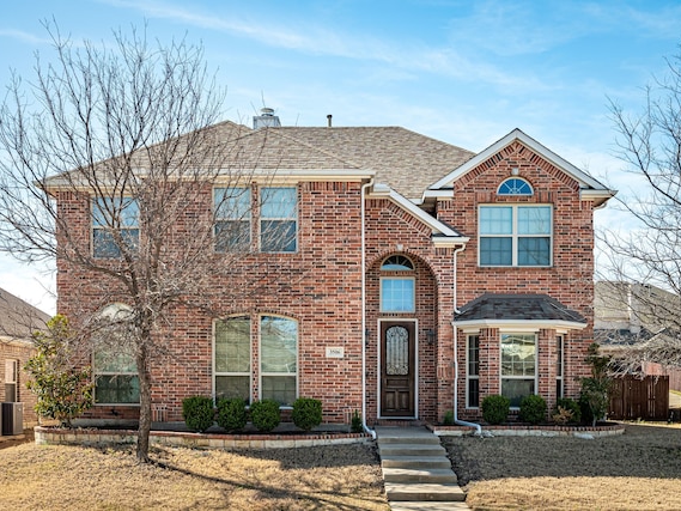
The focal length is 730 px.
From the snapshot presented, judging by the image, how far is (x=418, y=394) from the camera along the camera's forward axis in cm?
1728

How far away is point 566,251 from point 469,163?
3.18m

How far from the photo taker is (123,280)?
12.4 meters

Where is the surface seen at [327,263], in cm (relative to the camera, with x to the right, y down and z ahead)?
(-29, 18, 1601)

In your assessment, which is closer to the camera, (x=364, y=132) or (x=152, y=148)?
(x=152, y=148)

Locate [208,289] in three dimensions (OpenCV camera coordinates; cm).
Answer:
(-242, 62, 1333)

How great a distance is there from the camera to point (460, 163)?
65.9ft

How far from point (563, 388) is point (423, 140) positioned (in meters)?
8.27

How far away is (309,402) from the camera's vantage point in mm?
15200

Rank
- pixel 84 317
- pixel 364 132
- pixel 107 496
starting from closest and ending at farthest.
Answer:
1. pixel 107 496
2. pixel 84 317
3. pixel 364 132

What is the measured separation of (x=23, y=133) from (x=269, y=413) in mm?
7200

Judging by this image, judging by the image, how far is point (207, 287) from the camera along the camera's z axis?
12.9m

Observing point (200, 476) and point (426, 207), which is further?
point (426, 207)

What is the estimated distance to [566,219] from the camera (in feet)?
58.2

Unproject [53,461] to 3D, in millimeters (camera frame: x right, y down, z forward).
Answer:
(-5225, 3745, 13129)

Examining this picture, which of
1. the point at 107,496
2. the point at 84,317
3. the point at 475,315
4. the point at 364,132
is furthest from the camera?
the point at 364,132

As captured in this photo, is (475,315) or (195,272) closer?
(195,272)

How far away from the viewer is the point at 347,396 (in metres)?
15.9

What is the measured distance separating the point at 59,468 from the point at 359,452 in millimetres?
5471

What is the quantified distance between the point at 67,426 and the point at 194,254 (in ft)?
18.6

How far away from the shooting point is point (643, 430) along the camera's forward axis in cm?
1799

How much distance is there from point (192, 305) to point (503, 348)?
7.44m

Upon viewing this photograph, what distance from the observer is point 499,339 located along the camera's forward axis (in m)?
16.7
